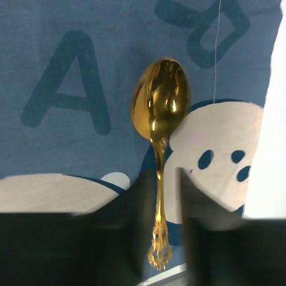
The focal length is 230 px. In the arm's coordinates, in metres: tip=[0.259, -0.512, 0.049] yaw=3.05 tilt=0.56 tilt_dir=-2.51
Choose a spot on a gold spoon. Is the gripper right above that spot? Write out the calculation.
Gold spoon: at (160, 107)
Going straight down, the gripper lands at: (147, 152)
Error right in the picture ≈ 0.000 m
Error up in the picture ≈ 0.043 m
Picture right, in the arm's axes = (cos(yaw), sin(yaw)) = (cos(3.05), sin(3.05)) = (-0.996, 0.091)
Picture up, in the arm's axes = (-sin(yaw), cos(yaw)) = (-0.091, -0.996)
Move = error right × picture right + error up × picture up = 0.000 × (-0.996, 0.091) + 0.043 × (-0.091, -0.996) = (-0.004, -0.043) m
Target = tip + move = (0.259, -0.512) + (-0.004, -0.043) = (0.255, -0.555) m
Length of the move = √((-0.004)² + (-0.043)²) = 0.043 m
Lined up (within 0.02 m)? 0.043 ≥ 0.02, so no
